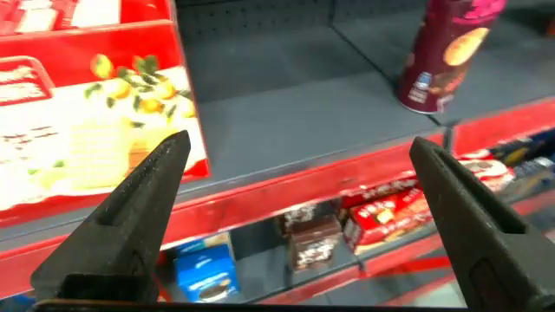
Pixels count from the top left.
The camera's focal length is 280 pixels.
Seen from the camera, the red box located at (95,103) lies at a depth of 20cm.
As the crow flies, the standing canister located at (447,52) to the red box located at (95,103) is 34cm.
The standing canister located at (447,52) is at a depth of 31cm.
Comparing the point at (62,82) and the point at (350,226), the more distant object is the point at (350,226).
